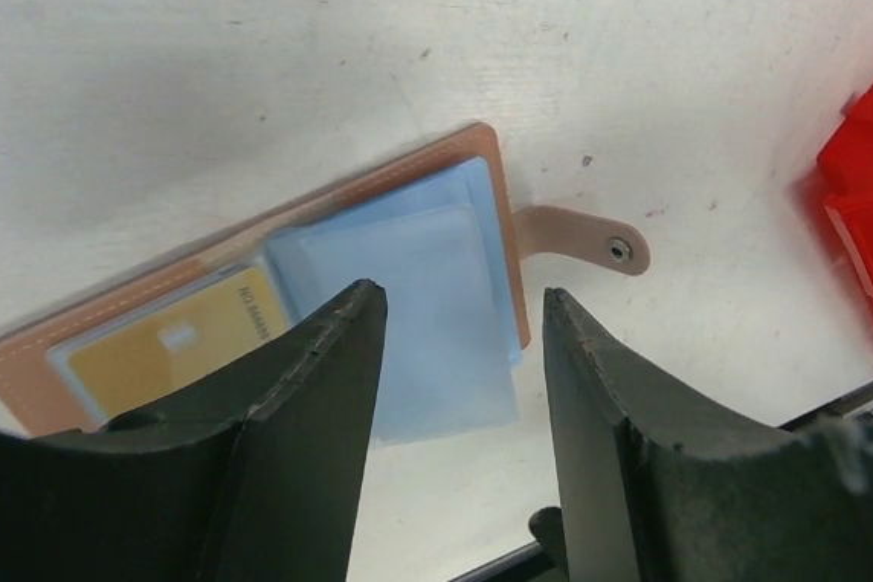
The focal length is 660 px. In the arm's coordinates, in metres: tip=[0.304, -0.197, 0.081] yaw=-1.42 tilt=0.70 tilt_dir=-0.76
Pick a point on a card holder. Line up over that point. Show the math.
Card holder: pixel (547, 229)
Spot straight below the gripper: (338, 187)
Offset right in the image ≈ 0.080 m
Offset up in the image ≈ -0.035 m
Image right, in the arm's axes = (cos(yaw), sin(yaw)) = (cos(-1.42), sin(-1.42)) = (0.150, -0.989)
Image up, in the arm's axes = (-sin(yaw), cos(yaw)) = (0.989, 0.150)
Move = offset right · image right + offset up · image up = 0.080 · (0.150, -0.989) + (-0.035) · (0.989, 0.150) = (-0.023, -0.084) m
Target = tip + move = (0.304, -0.197) + (-0.023, -0.084) = (0.281, -0.281) m
Distance to move = √((-0.023)² + (-0.084)²) = 0.087 m
Lined up before the move (within 0.02 m)? 0.087 ≥ 0.02, so no
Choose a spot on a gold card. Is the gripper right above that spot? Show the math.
Gold card: pixel (124, 367)
Spot straight below the gripper: (338, 187)
Offset right in the image ≈ -0.070 m
Offset up in the image ≈ -0.039 m
Image right, in the arm's axes = (cos(yaw), sin(yaw)) = (cos(-1.42), sin(-1.42)) = (0.150, -0.989)
Image up, in the arm's axes = (-sin(yaw), cos(yaw)) = (0.989, 0.150)
Move = offset right · image right + offset up · image up = -0.070 · (0.150, -0.989) + (-0.039) · (0.989, 0.150) = (-0.049, 0.063) m
Target = tip + move = (0.304, -0.197) + (-0.049, 0.063) = (0.255, -0.134) m
Distance to move = √((-0.049)² + 0.063²) = 0.080 m
Lined up (within 0.02 m)? 0.080 ≥ 0.02, so no
